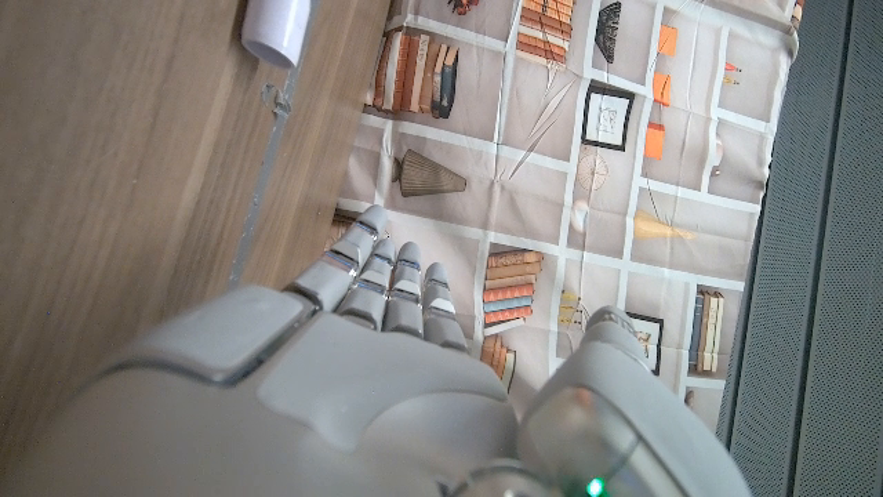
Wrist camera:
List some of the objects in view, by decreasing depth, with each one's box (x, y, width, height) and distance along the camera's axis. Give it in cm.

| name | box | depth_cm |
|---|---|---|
| gray perforated panel | [719, 1, 130, 495] | 106.1 |
| bookshelf print fabric sheet | [339, 0, 457, 411] | 61.5 |
| white plastic cylinder | [241, 0, 71, 68] | 19.2 |

